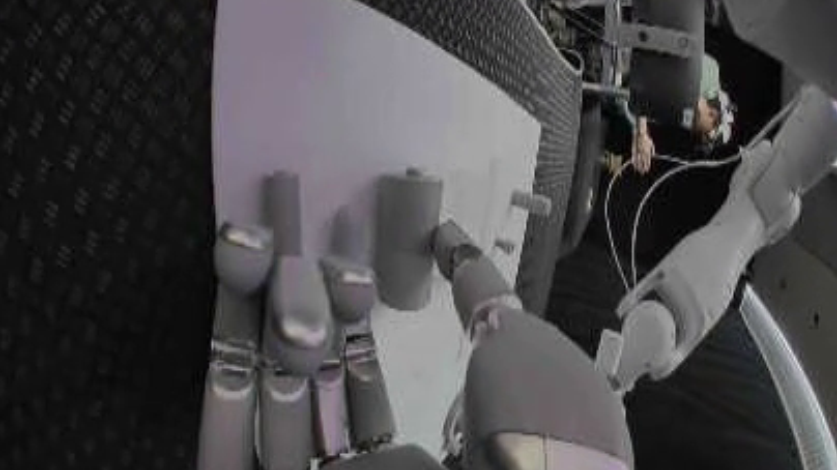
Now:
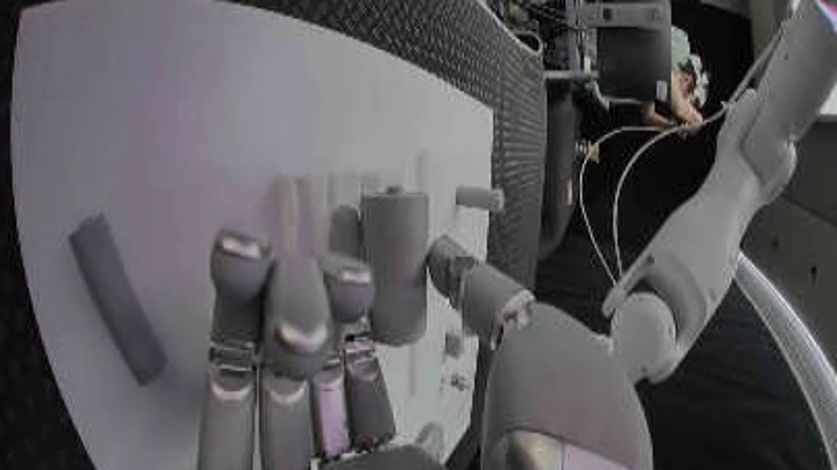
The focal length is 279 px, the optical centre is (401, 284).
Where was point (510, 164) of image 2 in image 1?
[545, 171]
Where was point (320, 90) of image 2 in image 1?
[436, 99]
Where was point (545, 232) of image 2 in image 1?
[564, 237]
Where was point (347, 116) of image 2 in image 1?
[450, 123]
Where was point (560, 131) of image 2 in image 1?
[586, 140]
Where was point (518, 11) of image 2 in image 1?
[557, 17]
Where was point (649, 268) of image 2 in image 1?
[659, 281]
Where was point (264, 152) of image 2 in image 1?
[398, 142]
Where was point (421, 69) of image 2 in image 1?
[497, 88]
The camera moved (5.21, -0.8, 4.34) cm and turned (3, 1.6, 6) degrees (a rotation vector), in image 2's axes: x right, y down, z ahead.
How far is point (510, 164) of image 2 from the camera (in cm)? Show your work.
Match in image 1: (545, 171)
Lens distortion: too large to triangulate
Depth ≈ 39.0 cm
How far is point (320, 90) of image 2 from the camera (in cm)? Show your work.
Match in image 1: (436, 99)
Lens distortion: too large to triangulate
Depth ≈ 13.3 cm
